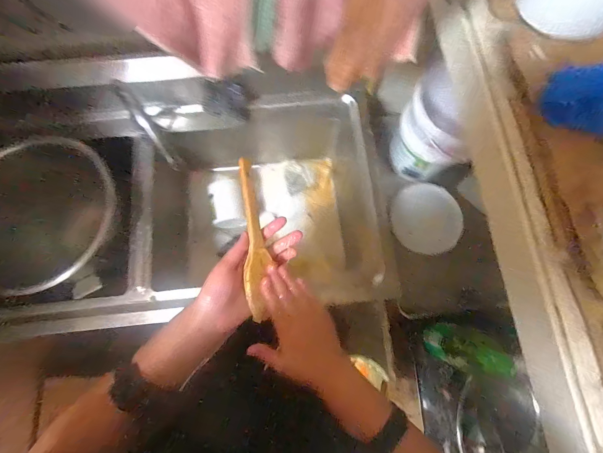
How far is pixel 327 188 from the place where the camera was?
901mm

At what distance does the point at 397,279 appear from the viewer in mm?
779

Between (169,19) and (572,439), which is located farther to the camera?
(572,439)

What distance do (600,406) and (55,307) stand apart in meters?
0.895

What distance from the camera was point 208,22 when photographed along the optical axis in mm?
219

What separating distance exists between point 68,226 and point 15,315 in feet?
0.666

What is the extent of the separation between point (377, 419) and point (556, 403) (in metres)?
0.182

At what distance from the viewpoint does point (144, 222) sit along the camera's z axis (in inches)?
26.00

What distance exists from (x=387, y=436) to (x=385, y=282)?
48.8cm

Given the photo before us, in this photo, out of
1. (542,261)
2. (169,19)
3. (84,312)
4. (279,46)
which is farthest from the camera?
(84,312)

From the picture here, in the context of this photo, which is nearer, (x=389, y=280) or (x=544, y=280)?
(x=544, y=280)

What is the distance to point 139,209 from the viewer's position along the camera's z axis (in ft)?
2.215

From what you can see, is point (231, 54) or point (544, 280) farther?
point (544, 280)

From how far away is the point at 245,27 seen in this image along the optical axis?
0.224 meters

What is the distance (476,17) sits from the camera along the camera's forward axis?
1.103 ft

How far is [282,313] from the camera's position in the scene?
358 millimetres

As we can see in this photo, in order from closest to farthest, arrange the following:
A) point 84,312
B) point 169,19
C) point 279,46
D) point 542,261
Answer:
1. point 169,19
2. point 279,46
3. point 542,261
4. point 84,312

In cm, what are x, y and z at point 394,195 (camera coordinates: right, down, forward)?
(27.7, -9.2, 81.2)

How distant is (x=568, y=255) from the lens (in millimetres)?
276

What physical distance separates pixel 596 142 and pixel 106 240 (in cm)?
86.4

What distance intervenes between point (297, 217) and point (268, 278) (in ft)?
1.791

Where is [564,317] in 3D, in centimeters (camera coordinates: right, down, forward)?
(25.4, 8.8, 26.4)

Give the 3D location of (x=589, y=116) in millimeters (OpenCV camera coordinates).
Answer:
(306, -117, 291)
